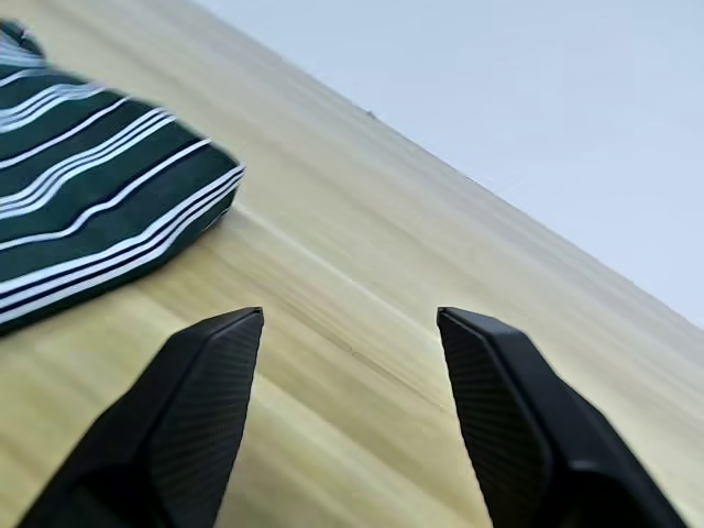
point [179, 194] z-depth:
16.8 cm.
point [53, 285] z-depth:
11.6 cm.
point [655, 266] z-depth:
55.1 cm.
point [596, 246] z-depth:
57.5 cm.
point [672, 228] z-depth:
51.7 cm.
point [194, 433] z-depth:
6.6 cm.
